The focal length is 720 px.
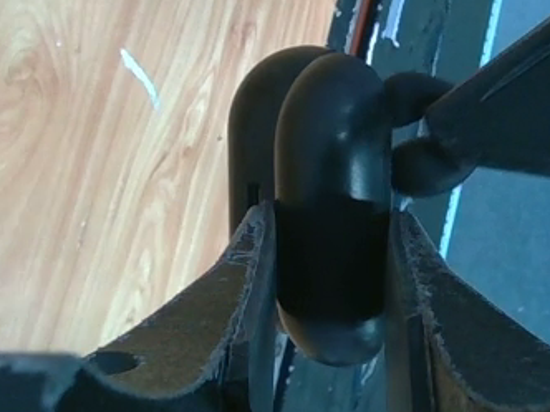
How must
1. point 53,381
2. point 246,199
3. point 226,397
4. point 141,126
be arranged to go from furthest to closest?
point 141,126 → point 246,199 → point 226,397 → point 53,381

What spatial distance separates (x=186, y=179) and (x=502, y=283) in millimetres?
329

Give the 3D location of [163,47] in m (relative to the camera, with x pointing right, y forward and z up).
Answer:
(-0.054, 0.352, 0.078)

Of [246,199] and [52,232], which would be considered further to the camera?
[52,232]

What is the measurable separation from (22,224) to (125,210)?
0.160ft

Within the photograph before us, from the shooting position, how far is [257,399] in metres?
0.095

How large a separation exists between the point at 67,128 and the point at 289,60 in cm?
20.0

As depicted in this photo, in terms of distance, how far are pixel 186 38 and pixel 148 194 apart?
3.14 inches

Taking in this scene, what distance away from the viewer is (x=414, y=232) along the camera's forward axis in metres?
0.129

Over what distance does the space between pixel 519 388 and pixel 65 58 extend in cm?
29.1

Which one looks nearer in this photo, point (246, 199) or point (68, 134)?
point (246, 199)

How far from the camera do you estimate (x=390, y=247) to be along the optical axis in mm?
131

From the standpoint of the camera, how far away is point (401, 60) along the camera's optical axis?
468mm

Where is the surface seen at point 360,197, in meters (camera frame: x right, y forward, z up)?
(0.016, 0.134, 0.002)

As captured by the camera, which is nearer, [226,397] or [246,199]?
[226,397]

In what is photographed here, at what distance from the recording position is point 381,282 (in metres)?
0.139

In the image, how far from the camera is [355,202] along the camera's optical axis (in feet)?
0.439

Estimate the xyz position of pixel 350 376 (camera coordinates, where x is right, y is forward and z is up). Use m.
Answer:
(0.050, 0.479, -0.111)

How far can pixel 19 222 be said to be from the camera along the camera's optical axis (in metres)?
0.321

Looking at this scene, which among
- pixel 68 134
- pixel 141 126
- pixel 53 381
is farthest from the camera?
pixel 141 126

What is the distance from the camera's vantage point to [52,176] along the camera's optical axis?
327 millimetres

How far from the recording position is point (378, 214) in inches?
5.35

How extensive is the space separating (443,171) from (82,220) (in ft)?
0.765
